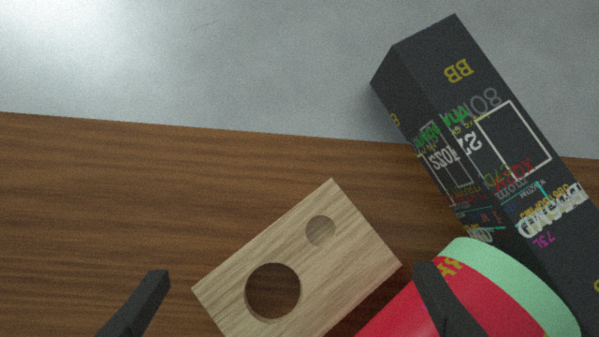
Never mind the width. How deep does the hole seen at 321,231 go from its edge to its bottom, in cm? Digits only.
0.6
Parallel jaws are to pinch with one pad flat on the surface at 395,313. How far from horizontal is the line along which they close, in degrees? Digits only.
13
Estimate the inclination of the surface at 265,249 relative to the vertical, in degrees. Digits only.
90
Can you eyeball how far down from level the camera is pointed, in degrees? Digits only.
77
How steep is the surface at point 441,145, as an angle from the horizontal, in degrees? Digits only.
90
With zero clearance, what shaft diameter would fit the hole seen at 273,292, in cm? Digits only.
3.2
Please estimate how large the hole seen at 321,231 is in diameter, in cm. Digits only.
1.8
